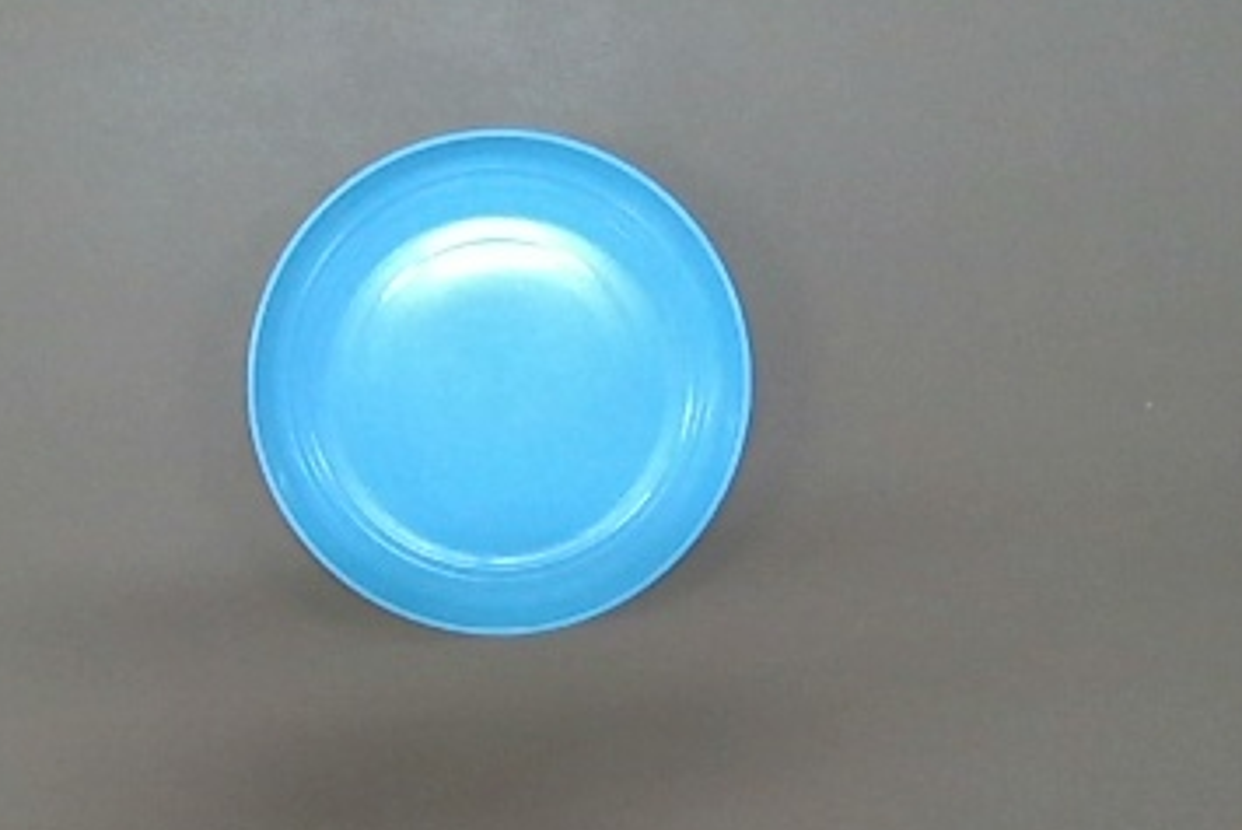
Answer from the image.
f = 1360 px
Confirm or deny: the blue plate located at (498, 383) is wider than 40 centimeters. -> no
